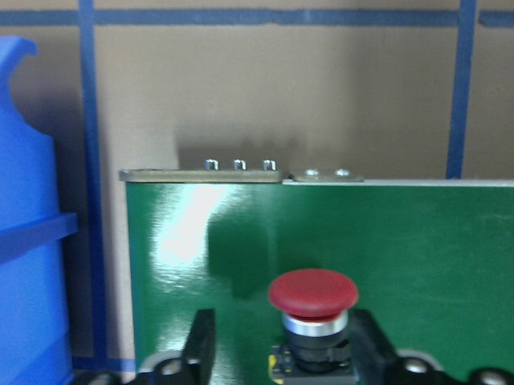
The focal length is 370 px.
Prompt: vertical gripper-frame offset to the red-capped button at (306, 293) in mm?
Response: up: 12

Prompt: Along the line the hand is pointing, how far ahead of the fingertips does the red-capped button at (306, 293) lie in mm?
Response: 9

Prompt: Is the red-capped button at (306, 293) left or right of the gripper, and by how much in mm?
Response: right: 9

